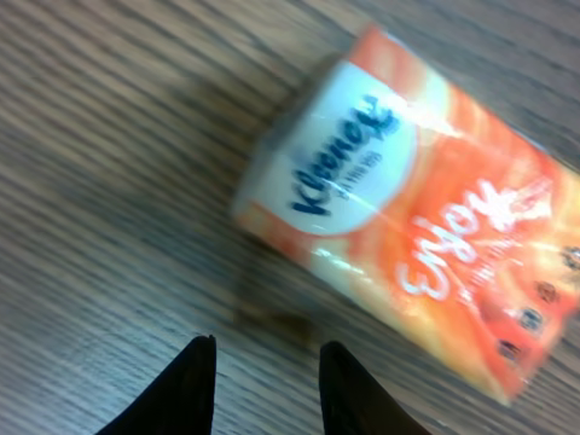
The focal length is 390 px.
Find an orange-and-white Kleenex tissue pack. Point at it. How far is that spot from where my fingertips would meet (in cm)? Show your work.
Where the fingertips would meet: pixel (267, 359), depth ≈ 9.5 cm
Orange-and-white Kleenex tissue pack: pixel (401, 193), depth ≈ 8.0 cm
Ahead = object depth - fingertip depth = 8.0 - 9.5 = -1.5 cm
Right of the fingertips ≈ 2.8 cm
Down from the fingertips ≈ -3.9 cm
Total distance = √(ahead² + right² + down²) = √((-1.5)² + 2.8² + (-3.9)²) = 5.0 cm
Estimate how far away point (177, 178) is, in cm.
10.8
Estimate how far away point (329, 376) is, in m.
0.083
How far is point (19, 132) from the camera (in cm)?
10.7
